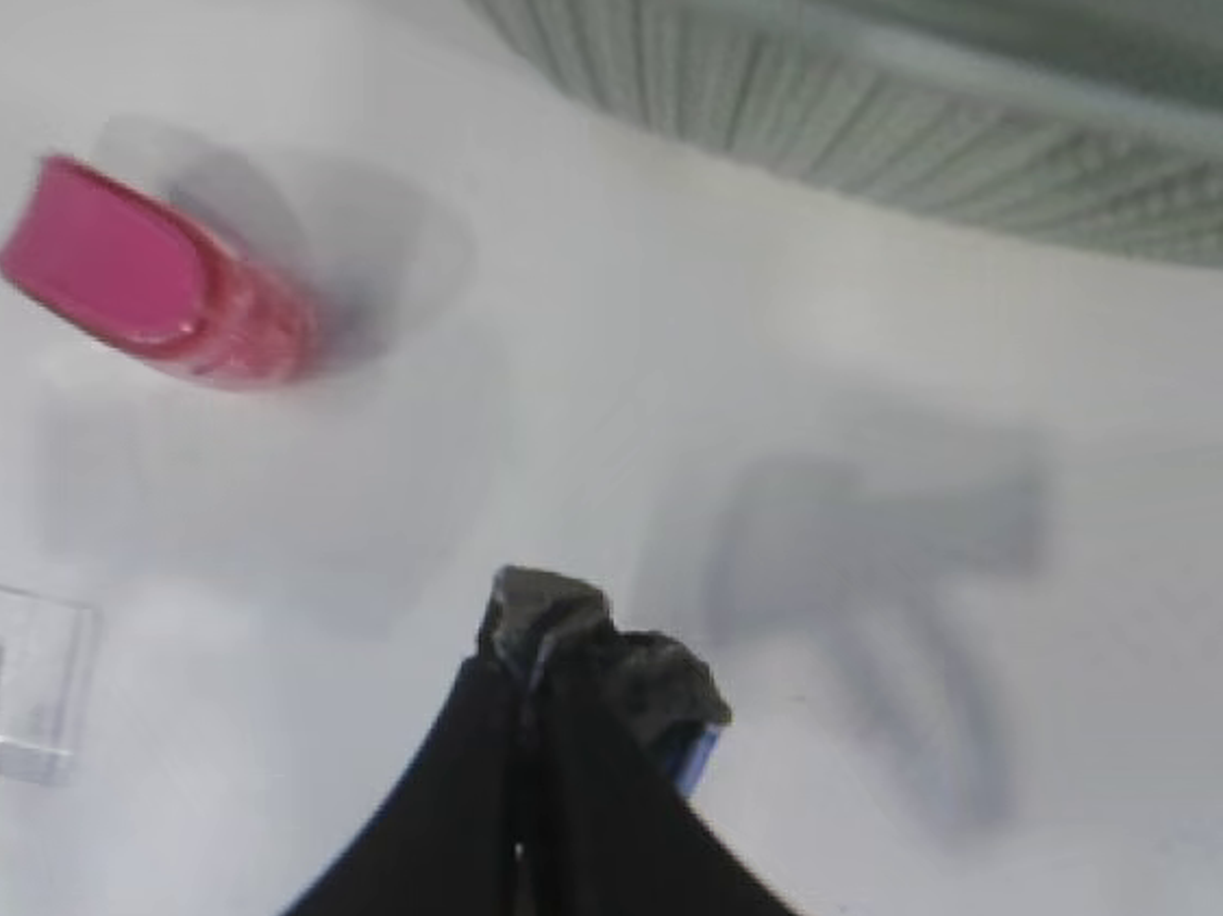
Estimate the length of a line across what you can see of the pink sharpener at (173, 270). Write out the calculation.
Actual span: about 1.8 cm
Edges: (131, 355), (197, 223)
Span in pixels = sqrt((197 - 131)^2 + (355 - 223)^2) = 148 px
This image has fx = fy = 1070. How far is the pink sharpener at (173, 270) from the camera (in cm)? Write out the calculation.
Distance from the camera = focal length * actual span / span in pixels = 1070 * 1.8 / 148 = 13.0 cm
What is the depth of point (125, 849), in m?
0.17
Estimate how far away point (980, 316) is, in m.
0.16
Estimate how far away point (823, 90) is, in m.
0.10
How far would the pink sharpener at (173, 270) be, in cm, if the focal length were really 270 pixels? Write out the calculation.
Distance from the camera = focal length * actual span / span in pixels = 270 * 1.8 / 148 = 3.3 cm
